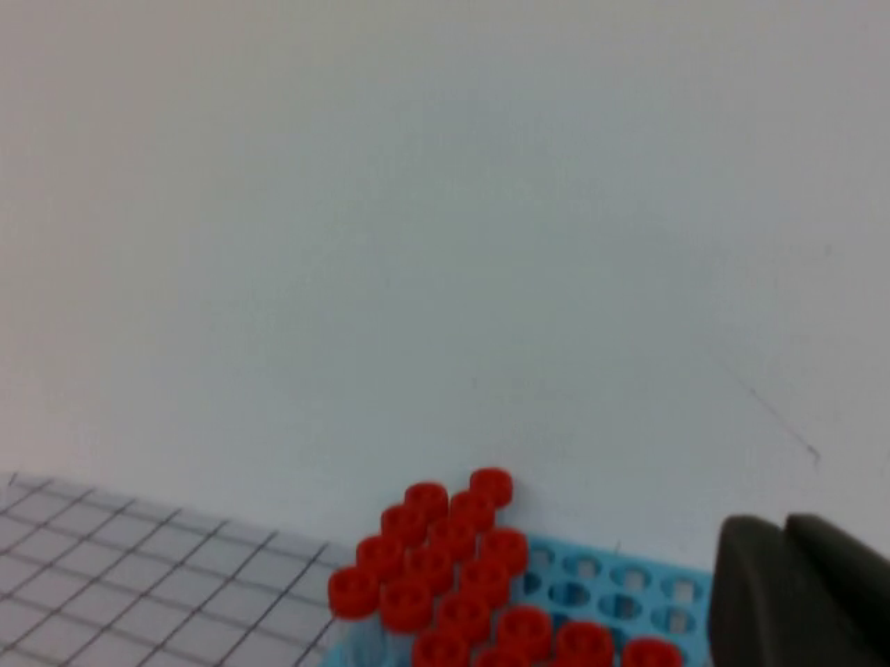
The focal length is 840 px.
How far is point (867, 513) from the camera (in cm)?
47.8
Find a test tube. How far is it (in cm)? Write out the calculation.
Pixel: (406, 598)
Opposite edges: (383, 621), (430, 621)
Span in the image = 430 − 383 = 47 px
Physical span ≈ 2.4 cm
Depth = focal length × physical span / span in the image = 840 × 2.4 / 47 = 42.9 cm
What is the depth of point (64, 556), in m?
0.65
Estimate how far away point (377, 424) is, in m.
0.57
